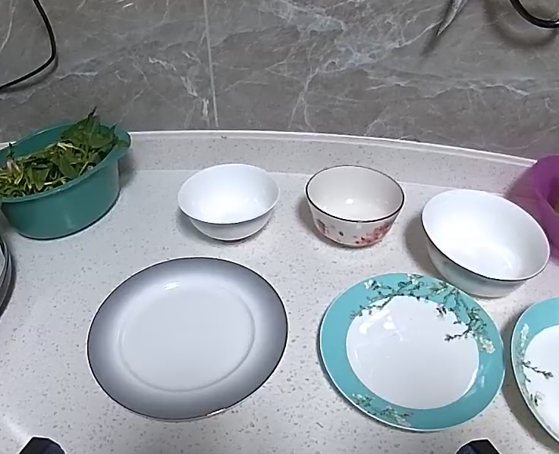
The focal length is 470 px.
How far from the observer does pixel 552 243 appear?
51.5cm

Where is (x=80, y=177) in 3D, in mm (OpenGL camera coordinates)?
(-229, 64, -506)

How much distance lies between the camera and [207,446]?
34.3 centimetres

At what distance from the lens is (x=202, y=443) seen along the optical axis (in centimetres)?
34.5

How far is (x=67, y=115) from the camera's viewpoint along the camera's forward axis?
0.624 metres

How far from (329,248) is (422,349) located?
0.168 m

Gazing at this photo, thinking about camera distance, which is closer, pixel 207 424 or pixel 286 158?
pixel 207 424

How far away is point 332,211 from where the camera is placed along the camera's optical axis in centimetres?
54.9

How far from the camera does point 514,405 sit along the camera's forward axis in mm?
364

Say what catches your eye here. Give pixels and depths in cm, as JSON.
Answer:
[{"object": "large white bowl", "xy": [486, 252], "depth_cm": 52.4}, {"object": "teal floral plate", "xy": [412, 350], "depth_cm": 41.1}, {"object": "flower-patterned bowl", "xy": [355, 205], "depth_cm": 55.4}, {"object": "small white bowl", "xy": [228, 201], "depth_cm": 56.0}, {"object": "grey-rimmed plate", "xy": [188, 339], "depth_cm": 42.5}]

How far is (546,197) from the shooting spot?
545 mm

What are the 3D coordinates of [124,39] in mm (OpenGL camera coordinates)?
(-195, 251, -547)

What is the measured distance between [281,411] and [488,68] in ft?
1.548

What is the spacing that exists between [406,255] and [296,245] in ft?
0.417

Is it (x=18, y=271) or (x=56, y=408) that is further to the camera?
(x=18, y=271)

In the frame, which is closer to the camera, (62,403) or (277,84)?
(62,403)

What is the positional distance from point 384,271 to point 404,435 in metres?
0.195

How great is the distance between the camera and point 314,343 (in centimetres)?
42.5
